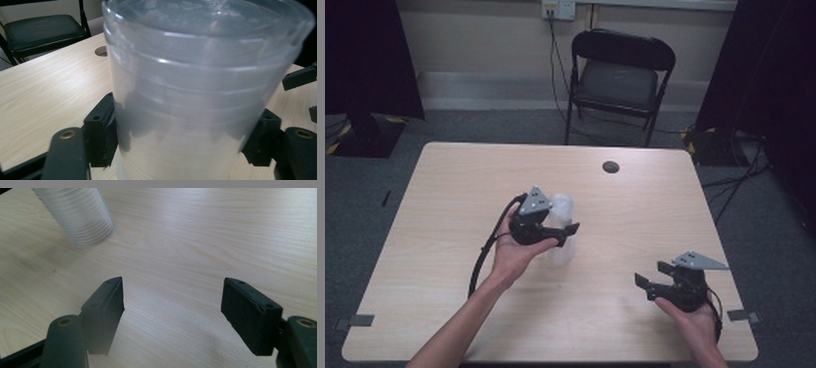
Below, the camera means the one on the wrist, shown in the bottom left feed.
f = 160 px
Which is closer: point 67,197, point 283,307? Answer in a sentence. Point 283,307 sits closer.
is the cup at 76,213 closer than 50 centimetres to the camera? yes
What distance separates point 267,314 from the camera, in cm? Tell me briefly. Maybe 6.7 centimetres.
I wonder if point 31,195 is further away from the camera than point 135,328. yes
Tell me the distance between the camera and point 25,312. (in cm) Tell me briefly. Close to 18.4 centimetres.
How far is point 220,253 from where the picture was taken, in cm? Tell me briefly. 18.7 centimetres, roughly.
